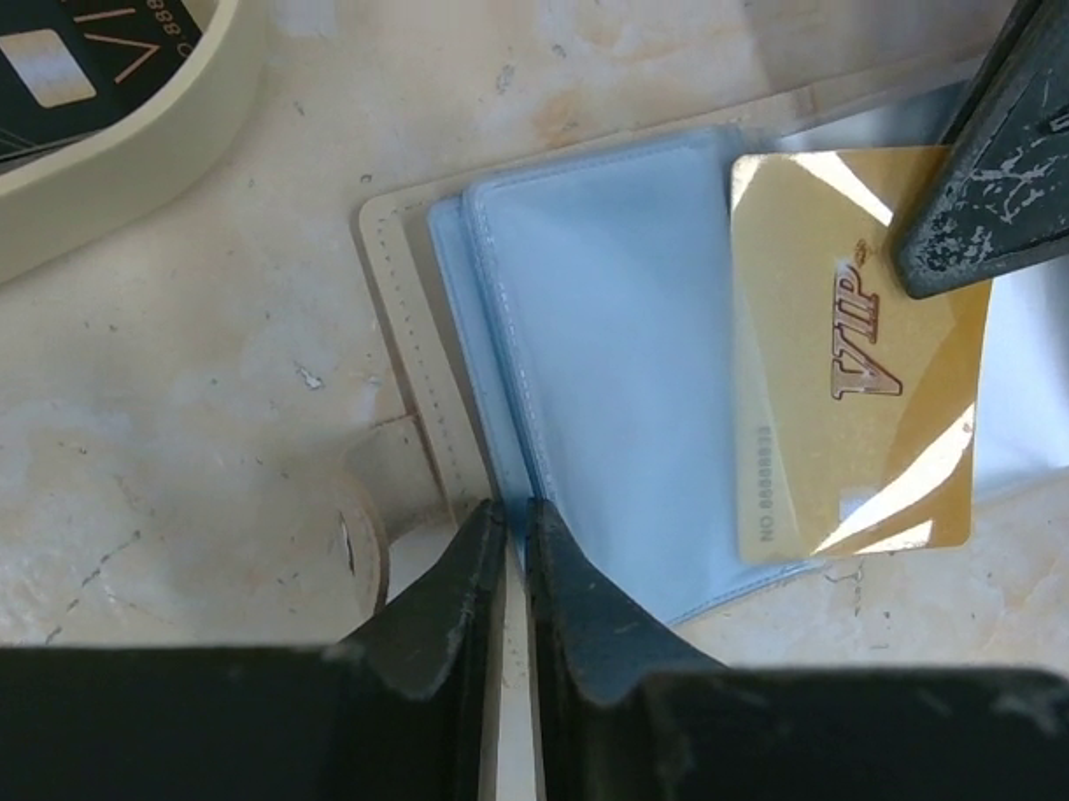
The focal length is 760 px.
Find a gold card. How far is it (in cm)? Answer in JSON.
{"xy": [854, 354], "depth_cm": 15.9}
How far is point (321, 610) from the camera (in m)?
0.15
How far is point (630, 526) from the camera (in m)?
0.15
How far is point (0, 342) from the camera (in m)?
0.13
